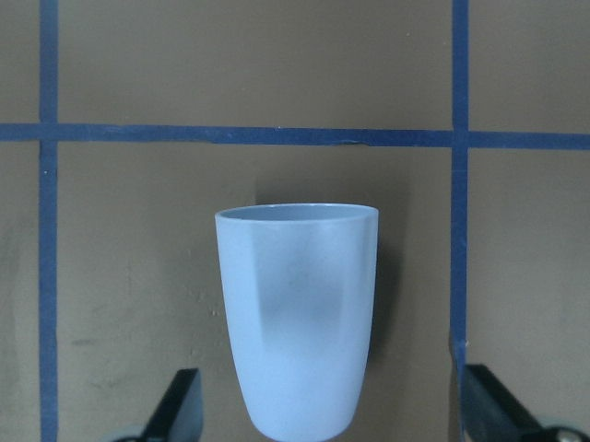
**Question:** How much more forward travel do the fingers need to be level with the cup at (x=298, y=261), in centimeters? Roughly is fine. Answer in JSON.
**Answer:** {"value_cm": 2}

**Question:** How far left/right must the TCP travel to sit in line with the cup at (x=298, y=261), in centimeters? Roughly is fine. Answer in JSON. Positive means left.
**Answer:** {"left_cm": 1}

